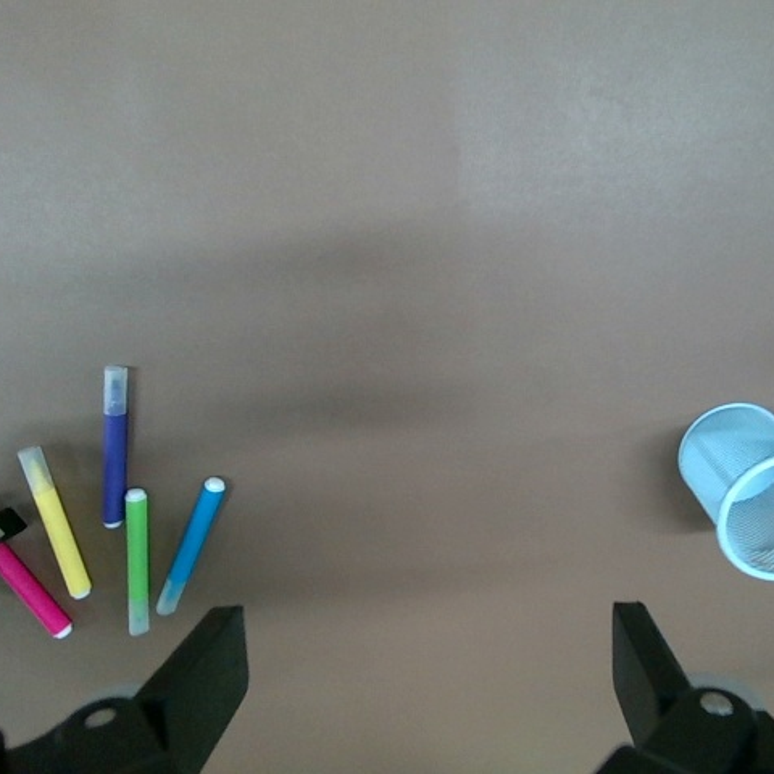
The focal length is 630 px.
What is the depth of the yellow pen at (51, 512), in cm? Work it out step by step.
Real span ~ 13.0 cm
Edges: (28, 449), (83, 597)
Span in pixels = sqrt((83 - 28)**2 + (597 - 449)**2) = 158 px
Distance = focal length * real span / span in pixels = 630 * 13.0 / 158 = 51.8 cm
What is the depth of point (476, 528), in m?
0.496
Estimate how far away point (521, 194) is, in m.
0.421
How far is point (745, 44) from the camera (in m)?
0.392
